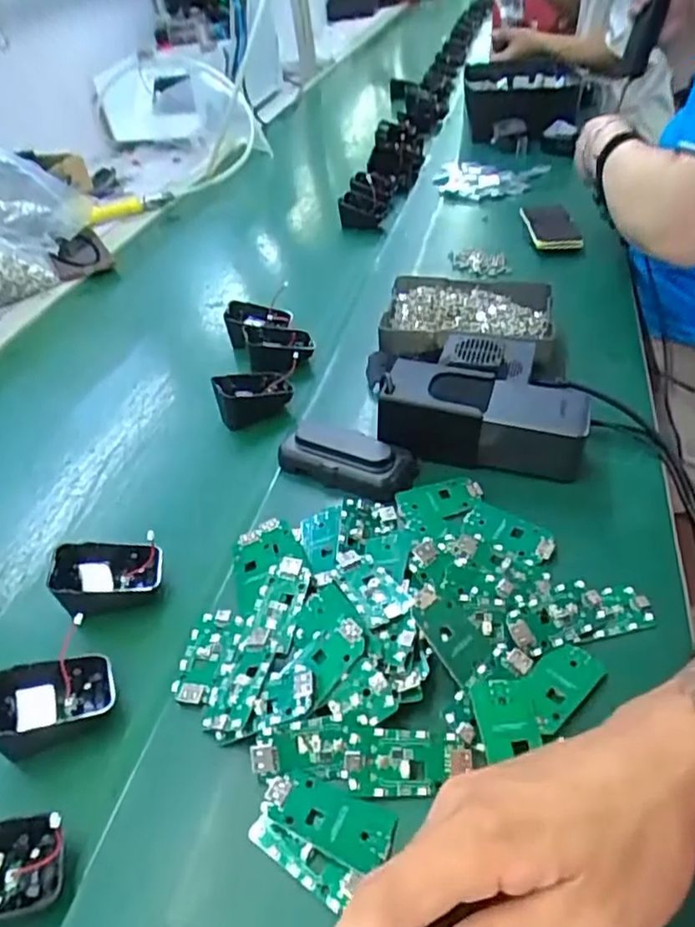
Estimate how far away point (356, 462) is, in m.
0.50
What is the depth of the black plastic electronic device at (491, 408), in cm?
53.7
